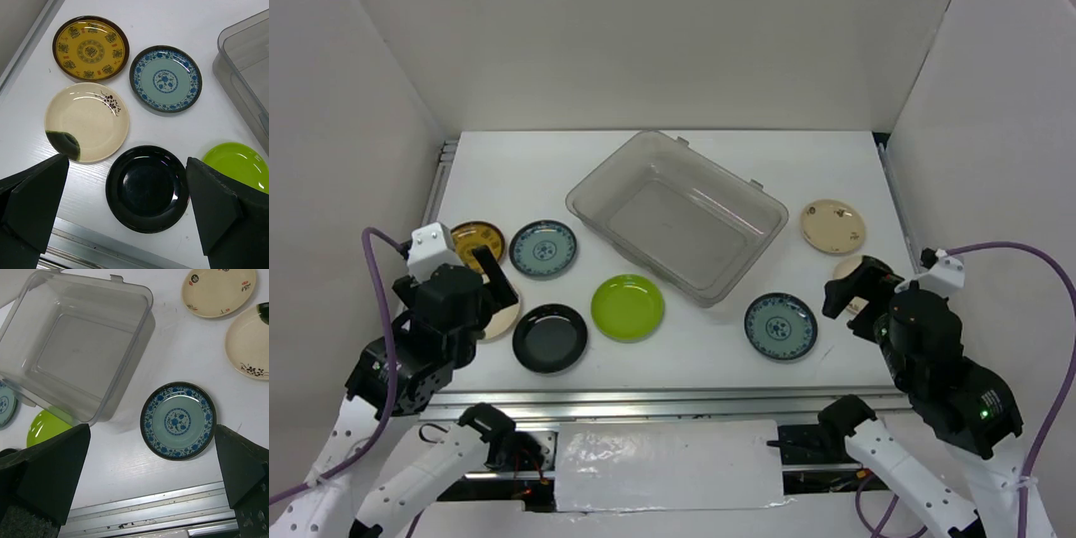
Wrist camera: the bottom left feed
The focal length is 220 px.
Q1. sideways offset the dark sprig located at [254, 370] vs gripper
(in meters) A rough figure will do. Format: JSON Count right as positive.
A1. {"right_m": 0.18}

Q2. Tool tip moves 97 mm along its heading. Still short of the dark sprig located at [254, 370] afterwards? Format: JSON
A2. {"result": true}

